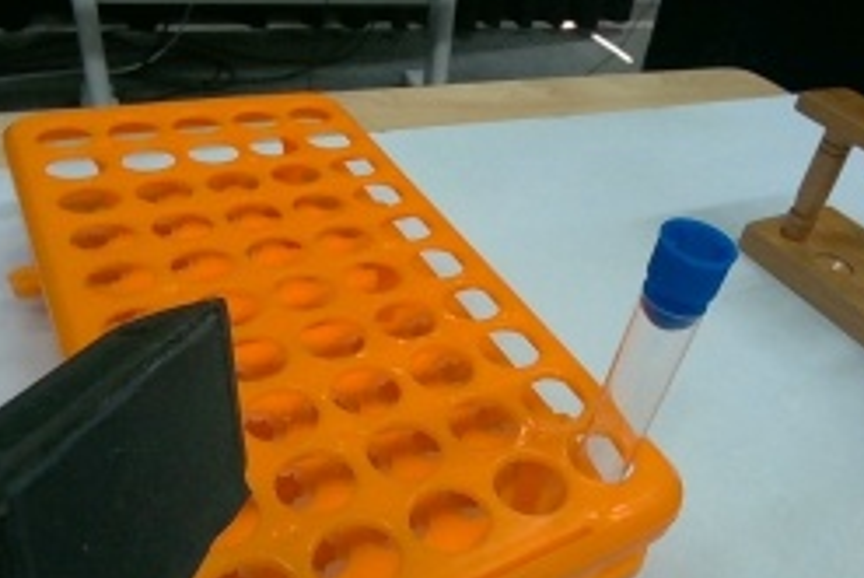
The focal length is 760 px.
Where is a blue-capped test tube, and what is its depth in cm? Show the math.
Pixel: (694, 253)
Edges: (623, 334), (679, 363)
Apparent span = sqrt((679 - 623)**2 + (363 - 334)**2) = 63 px
Real span ~ 1.4 cm
Distance = focal length * real span / apparent span = 760 * 1.4 / 63 = 16.9 cm
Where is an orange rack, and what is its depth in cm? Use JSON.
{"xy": [432, 530], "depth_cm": 17.5}
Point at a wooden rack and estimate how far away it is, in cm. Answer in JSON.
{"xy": [809, 243], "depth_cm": 37.7}
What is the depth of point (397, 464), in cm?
18.8
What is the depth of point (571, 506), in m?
0.181
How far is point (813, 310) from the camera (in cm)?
35.9
